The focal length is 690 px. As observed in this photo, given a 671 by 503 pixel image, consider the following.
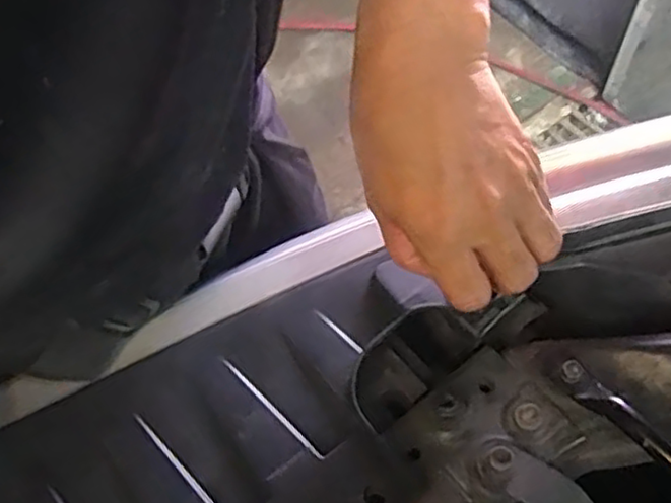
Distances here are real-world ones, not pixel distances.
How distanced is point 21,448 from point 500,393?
0.266 metres

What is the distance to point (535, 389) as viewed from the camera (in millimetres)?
371

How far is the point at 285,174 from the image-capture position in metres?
0.475

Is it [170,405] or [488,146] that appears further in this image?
[170,405]

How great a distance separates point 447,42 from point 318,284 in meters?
0.166

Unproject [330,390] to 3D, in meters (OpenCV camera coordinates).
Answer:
(-0.002, 0.078, 0.375)

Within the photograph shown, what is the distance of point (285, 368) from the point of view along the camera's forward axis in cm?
38.9

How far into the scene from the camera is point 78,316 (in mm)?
345

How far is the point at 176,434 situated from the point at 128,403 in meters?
0.036

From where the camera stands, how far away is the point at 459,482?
347 millimetres

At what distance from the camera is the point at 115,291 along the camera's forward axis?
34.7 cm

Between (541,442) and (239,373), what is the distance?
0.565 ft

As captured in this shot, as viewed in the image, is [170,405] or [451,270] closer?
[451,270]

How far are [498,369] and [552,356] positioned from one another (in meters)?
0.033

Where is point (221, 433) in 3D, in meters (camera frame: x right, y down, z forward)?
(-0.061, 0.101, 0.375)

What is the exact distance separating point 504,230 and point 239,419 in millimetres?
177

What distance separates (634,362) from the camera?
1.206 ft

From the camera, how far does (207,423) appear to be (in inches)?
14.97

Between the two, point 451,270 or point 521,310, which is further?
point 521,310

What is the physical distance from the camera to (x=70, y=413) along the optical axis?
1.297ft

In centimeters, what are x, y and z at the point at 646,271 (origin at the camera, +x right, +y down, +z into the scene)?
(17.9, 1.3, 38.4)
